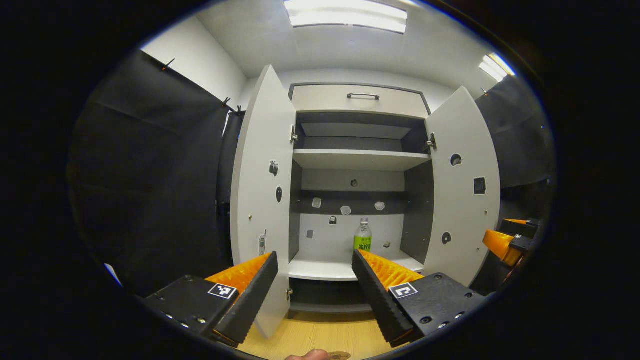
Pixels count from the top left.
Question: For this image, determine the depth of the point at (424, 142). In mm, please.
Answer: 485

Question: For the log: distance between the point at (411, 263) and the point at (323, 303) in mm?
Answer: 386

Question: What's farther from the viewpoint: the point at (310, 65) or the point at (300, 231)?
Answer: point at (310, 65)

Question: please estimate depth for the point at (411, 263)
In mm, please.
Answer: 463

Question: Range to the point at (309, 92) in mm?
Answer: 504

